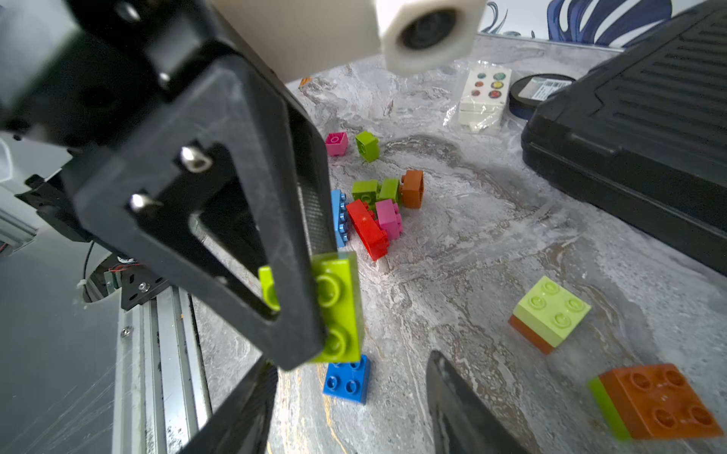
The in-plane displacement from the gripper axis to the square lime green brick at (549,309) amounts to 0.139 m to the right and 0.044 m down.
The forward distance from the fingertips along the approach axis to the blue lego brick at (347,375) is 0.069 m.
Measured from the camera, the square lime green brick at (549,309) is 0.180 m away.
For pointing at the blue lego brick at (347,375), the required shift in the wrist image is down.
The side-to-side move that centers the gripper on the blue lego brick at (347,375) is 0.006 m to the left.
